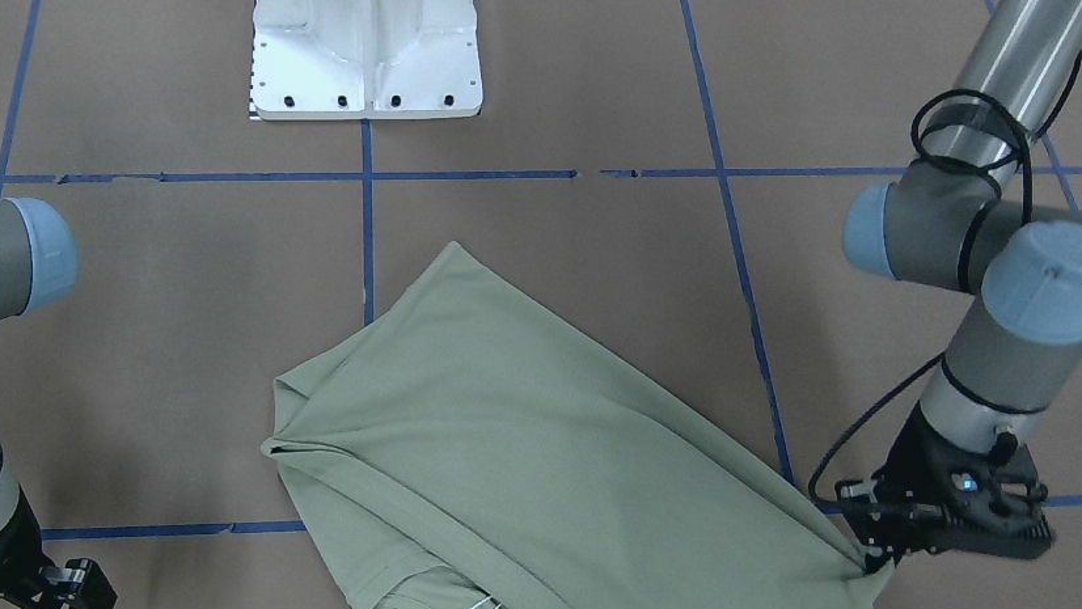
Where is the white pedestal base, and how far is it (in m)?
(350, 21), 0.976 m
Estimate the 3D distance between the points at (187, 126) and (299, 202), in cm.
16.5
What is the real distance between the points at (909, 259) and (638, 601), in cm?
36.1
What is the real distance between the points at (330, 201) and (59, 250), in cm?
40.4
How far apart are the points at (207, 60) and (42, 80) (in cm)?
18.6
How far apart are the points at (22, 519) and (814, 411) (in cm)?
72.1
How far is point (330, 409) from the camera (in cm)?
86.1
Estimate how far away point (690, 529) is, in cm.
83.1
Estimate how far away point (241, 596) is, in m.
0.805
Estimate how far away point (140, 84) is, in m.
1.038
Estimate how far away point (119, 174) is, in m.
0.985
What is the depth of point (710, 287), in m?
0.964
